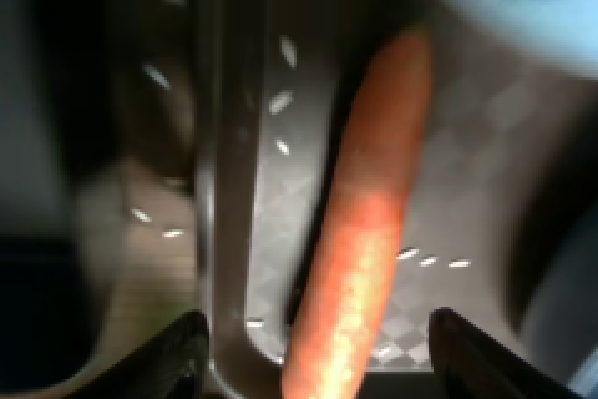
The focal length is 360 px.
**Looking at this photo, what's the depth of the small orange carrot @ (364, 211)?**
~9.8 cm

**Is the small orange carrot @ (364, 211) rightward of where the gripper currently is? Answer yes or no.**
yes

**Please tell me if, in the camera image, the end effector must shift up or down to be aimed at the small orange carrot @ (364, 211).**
up

